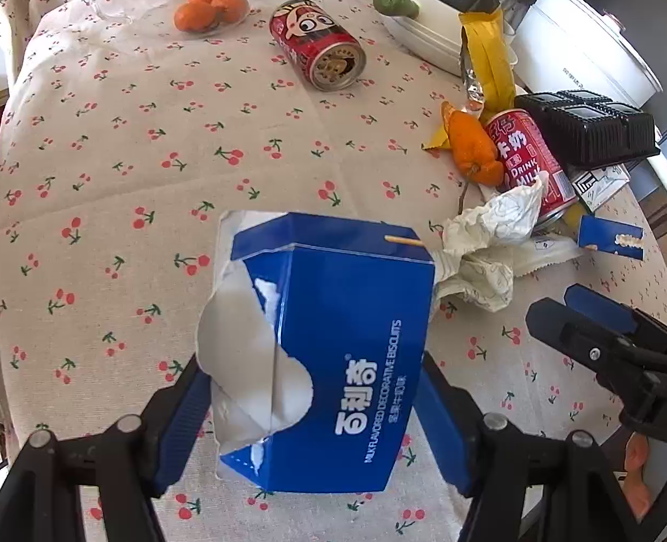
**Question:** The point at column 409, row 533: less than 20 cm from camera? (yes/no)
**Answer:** yes

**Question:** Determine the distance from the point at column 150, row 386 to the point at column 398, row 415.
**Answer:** approx. 11.0 cm

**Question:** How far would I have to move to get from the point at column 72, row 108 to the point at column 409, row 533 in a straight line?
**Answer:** approx. 35.7 cm

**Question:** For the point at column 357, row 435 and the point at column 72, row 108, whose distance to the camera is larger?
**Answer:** the point at column 72, row 108

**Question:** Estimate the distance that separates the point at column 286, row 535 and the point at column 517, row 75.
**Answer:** approx. 55.2 cm

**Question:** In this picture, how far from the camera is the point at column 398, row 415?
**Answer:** approx. 10.0 cm

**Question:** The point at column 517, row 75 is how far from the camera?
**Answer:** approx. 36.0 cm

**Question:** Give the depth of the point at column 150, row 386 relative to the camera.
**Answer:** approx. 12.9 cm

